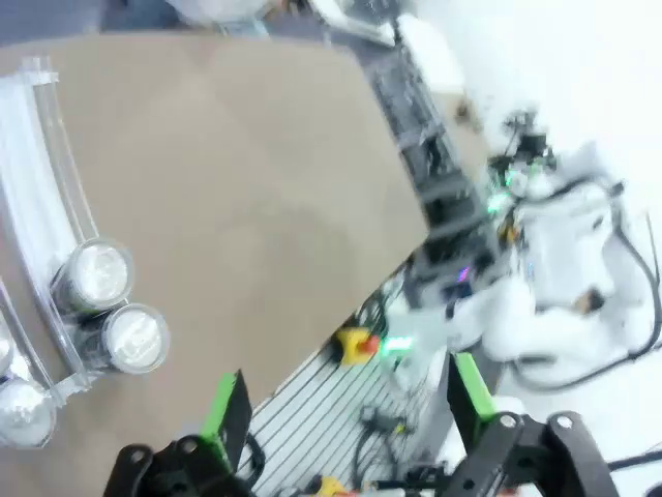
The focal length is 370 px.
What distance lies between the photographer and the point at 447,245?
10.216 feet

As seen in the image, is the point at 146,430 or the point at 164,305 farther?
the point at 164,305

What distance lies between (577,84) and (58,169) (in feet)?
15.149

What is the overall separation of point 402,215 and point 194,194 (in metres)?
0.636

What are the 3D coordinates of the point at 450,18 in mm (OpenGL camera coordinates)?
(1372, 3059, -3732)

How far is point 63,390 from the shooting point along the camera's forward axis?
0.299 m

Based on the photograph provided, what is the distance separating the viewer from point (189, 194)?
49.2cm

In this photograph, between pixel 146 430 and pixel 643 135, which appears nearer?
pixel 146 430

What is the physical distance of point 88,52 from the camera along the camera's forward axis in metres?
0.379

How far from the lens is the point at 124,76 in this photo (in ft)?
1.394

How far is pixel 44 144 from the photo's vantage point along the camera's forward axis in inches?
12.85

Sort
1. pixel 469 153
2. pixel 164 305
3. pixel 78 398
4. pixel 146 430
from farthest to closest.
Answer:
pixel 469 153, pixel 164 305, pixel 146 430, pixel 78 398

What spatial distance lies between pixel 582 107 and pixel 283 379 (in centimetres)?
443.4

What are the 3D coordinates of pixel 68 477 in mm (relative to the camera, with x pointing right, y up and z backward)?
(-284, -221, -275)

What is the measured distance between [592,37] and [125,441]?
15.801 ft

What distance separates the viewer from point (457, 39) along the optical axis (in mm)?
3822

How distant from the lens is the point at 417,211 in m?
1.085

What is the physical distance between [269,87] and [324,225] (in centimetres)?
29.8

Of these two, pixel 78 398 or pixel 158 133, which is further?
pixel 158 133

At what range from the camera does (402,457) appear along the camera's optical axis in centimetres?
98.9

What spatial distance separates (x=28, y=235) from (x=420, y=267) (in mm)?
3106

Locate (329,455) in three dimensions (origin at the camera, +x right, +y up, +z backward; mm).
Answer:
(-20, -423, -776)

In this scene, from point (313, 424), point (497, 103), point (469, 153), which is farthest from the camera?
point (497, 103)
